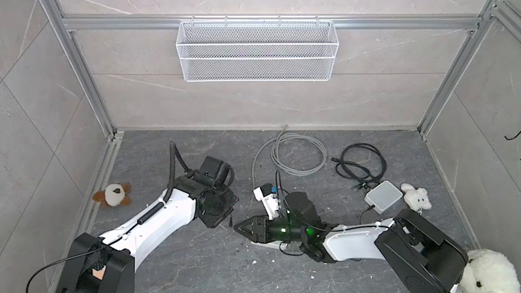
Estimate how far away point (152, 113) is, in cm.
121.6
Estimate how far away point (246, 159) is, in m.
1.148
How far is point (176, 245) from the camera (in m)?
0.946
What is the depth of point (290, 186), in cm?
107.2
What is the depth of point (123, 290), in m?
0.458
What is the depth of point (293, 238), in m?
0.792
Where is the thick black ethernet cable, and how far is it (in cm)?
(362, 162), 113.1 cm
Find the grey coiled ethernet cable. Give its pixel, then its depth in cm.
(295, 154), 116.1 cm
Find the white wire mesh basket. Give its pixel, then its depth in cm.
(203, 43), 94.2 cm
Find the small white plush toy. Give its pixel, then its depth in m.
(417, 199), 1.003 m
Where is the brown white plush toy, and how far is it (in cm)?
(114, 195), 101.3 cm
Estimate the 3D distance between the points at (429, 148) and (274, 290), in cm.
82.4
